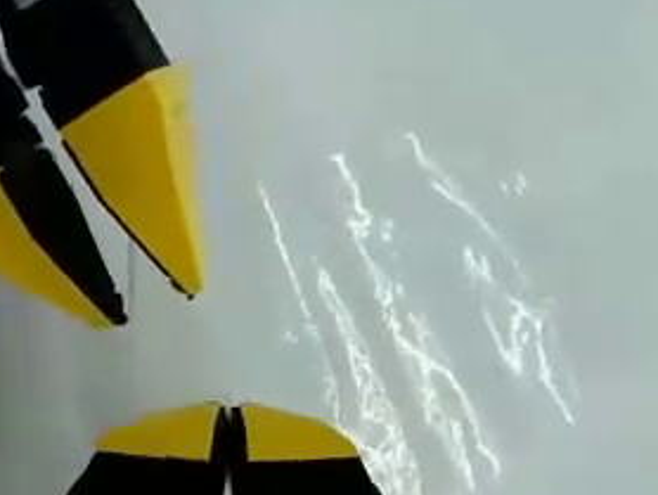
Question: Judging from the image, how far is the spot at pixel (x=10, y=465) from the spot at pixel (x=252, y=358), in cm?
Answer: around 11.2 centimeters

Question: The spot at pixel (x=581, y=368) is how far from the spot at pixel (x=635, y=309), in cm?
Answer: around 5.3 centimeters

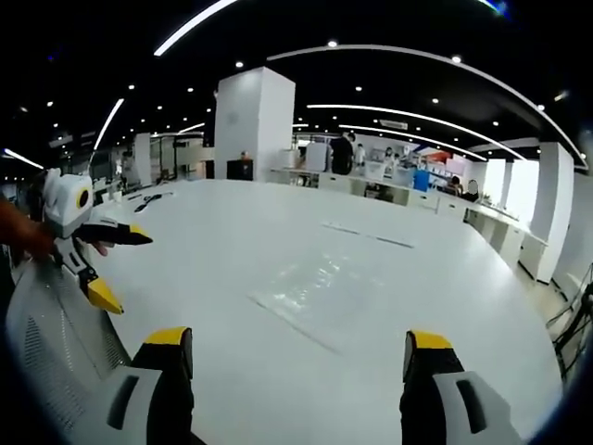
Question: Judging from the image, how far is the spot at pixel (x=277, y=177) from the spot at pixel (x=178, y=209), in cm?
Answer: around 244.6 centimeters

Question: The spot at pixel (x=195, y=390) is how far from the spot at pixel (x=415, y=158), in cm?
Answer: around 667.7 centimeters

